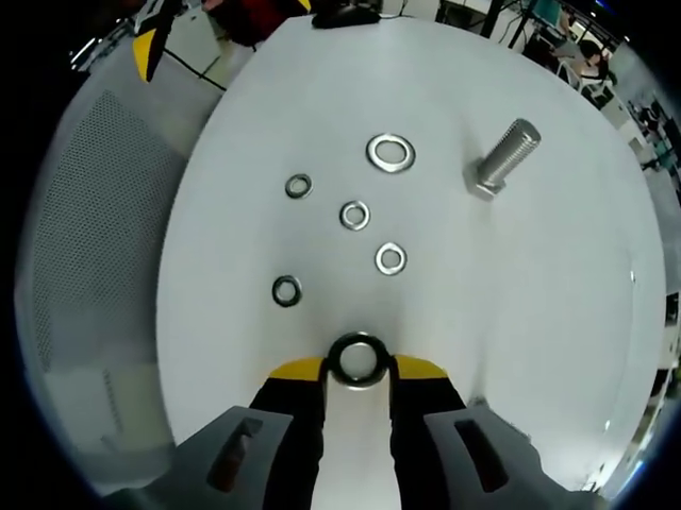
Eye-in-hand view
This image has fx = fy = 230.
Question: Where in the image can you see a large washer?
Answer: (359, 360)

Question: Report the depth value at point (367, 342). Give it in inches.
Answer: Along the camera's viewing axis, point (367, 342) is 5 in out.

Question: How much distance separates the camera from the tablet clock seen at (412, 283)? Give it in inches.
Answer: This image doesn't seem to have a tablet clock in it.

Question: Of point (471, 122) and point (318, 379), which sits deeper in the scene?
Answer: Of point (471, 122) and point (318, 379), the one with the larger depth is point (471, 122).

